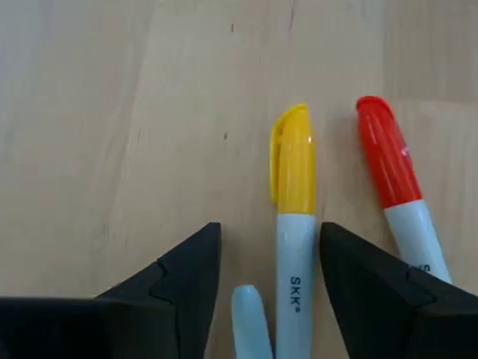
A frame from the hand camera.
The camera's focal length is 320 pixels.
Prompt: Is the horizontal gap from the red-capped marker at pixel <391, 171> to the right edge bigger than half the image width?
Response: No.

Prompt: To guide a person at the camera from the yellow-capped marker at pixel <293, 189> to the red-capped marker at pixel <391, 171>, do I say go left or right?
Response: Right.

